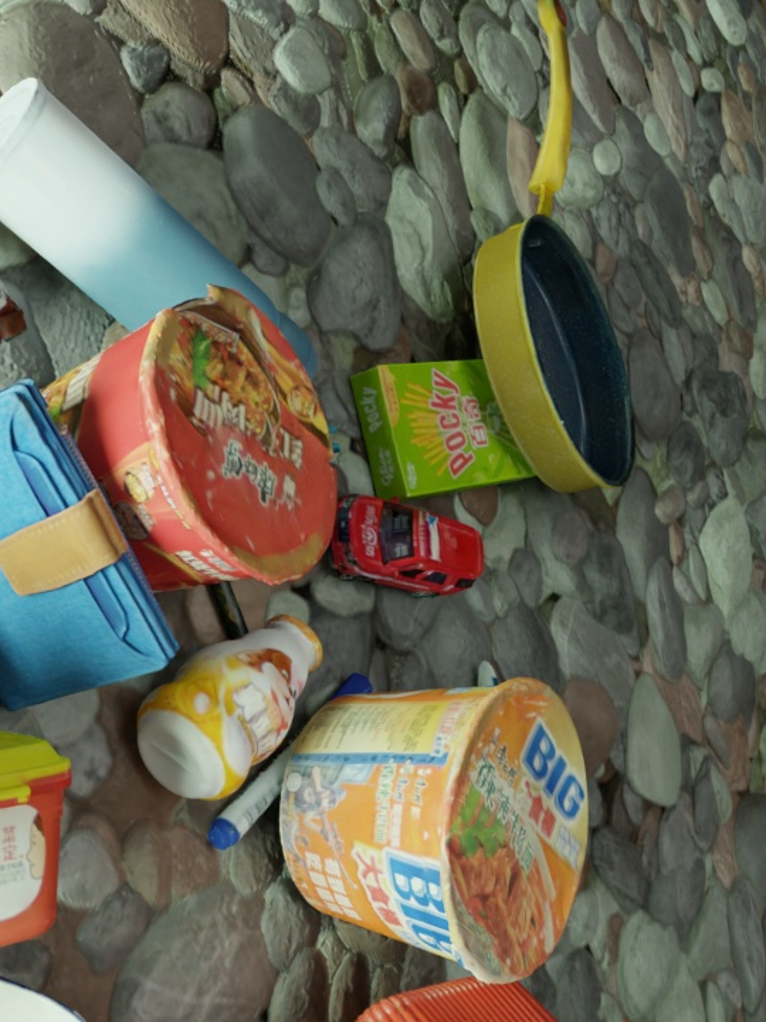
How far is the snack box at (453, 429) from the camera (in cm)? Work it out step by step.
Opposite edges: (351, 377), (534, 476)
Real span ≈ 13.7 cm
Apparent span = √((534 - 351)² + (476 - 377)²) = 208 px
Focal length ≈ 1300 px
Distance = focal length × real span / apparent span = 1300 × 13.7 / 208 = 85.6 cm
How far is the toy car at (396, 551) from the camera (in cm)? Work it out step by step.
Opposite edges: (334, 531), (484, 566)
Real span ≈ 9.3 cm
Apparent span = √((484 - 334)² + (566 - 531)²) = 154 px
Distance = focal length × real span / apparent span = 1300 × 9.3 / 154 = 78.5 cm
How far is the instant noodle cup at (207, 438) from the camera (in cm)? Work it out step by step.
Opposite edges: (141, 326), (290, 581)
Real span ≈ 13.8 cm
Apparent span = √((290 - 141)² + (581 - 326)²) = 295 px
Distance = focal length × real span / apparent span = 1300 × 13.8 / 295 = 60.8 cm
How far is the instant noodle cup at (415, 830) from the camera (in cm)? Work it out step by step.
Opposite edges: (279, 830), (588, 830)
Real span ≈ 16.3 cm
Apparent span = 588 - 279 = 309 px
Distance = focal length × real span / apparent span = 1300 × 16.3 / 309 = 68.6 cm
